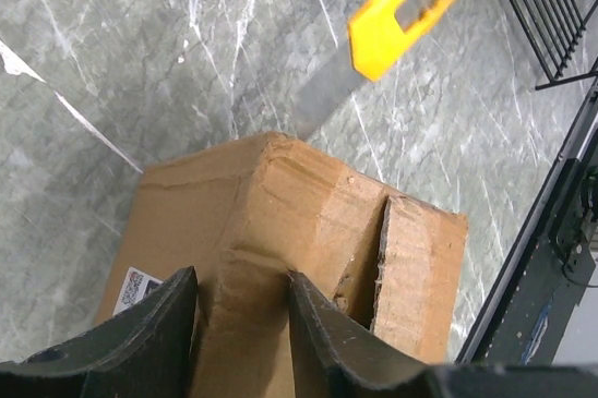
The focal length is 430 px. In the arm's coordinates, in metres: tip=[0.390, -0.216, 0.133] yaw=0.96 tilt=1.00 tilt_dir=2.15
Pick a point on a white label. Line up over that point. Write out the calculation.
White label: pixel (140, 284)
Spot straight below the gripper: (241, 280)
Error right in the picture ≈ -0.019 m
Error up in the picture ≈ -0.007 m
Picture right, in the arm's axes = (cos(yaw), sin(yaw)) = (cos(0.96), sin(0.96)) = (0.574, 0.819)
Picture up, in the arm's axes = (-sin(yaw), cos(yaw)) = (-0.819, 0.574)
Move = error right × picture right + error up × picture up = -0.019 × (0.574, 0.819) + (-0.007) × (-0.819, 0.574) = (-0.005, -0.020) m
Goal = tip + move = (0.390, -0.216) + (-0.005, -0.020) = (0.385, -0.236) m
Length of the move = √((-0.005)² + (-0.020)²) = 0.021 m
Lined up before moving (within 0.02 m)? 0.021 ≥ 0.02, so no
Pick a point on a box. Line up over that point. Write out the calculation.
Box: pixel (253, 209)
Spot straight below the gripper: (241, 280)
Error right in the picture ≈ -0.004 m
Error up in the picture ≈ 0.024 m
Picture right, in the arm's axes = (cos(yaw), sin(yaw)) = (cos(0.96), sin(0.96)) = (0.574, 0.819)
Picture up, in the arm's axes = (-sin(yaw), cos(yaw)) = (-0.819, 0.574)
Move = error right × picture right + error up × picture up = -0.004 × (0.574, 0.819) + 0.024 × (-0.819, 0.574) = (-0.022, 0.011) m
Goal = tip + move = (0.390, -0.216) + (-0.022, 0.011) = (0.368, -0.205) m
Length of the move = √((-0.022)² + 0.011²) = 0.025 m
Lined up before moving (within 0.02 m)? 0.025 ≥ 0.02, so no
